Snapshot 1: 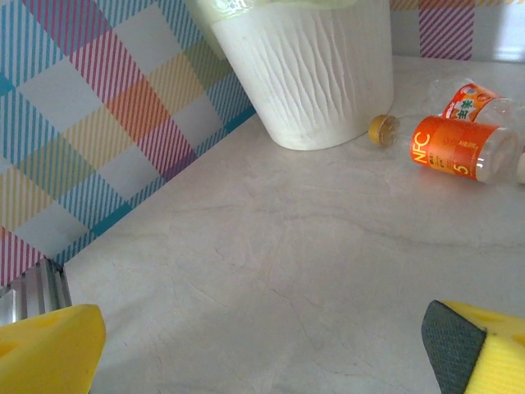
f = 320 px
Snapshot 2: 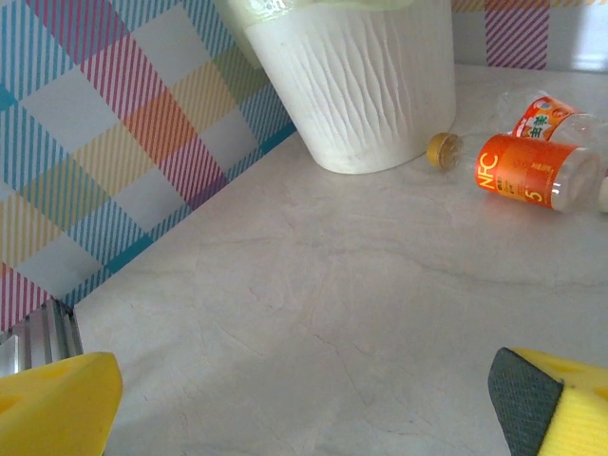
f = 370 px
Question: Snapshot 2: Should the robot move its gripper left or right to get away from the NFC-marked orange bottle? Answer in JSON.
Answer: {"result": "left"}

